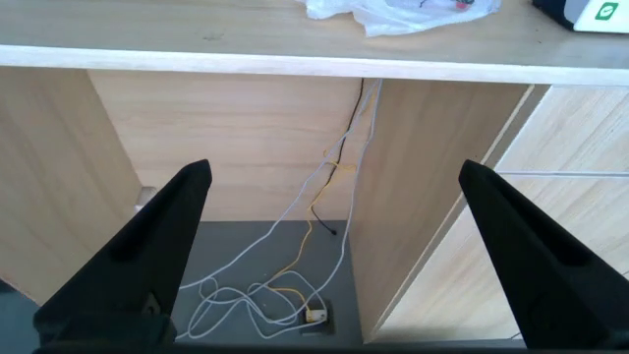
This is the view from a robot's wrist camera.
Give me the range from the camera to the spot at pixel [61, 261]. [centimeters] 73.6
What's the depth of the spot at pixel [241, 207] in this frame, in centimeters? 121.4
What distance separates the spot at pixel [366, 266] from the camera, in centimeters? 99.8
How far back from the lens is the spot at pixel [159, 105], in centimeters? 87.7
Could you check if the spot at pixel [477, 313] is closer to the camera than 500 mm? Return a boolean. false
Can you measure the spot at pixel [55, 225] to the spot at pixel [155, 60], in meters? 0.643
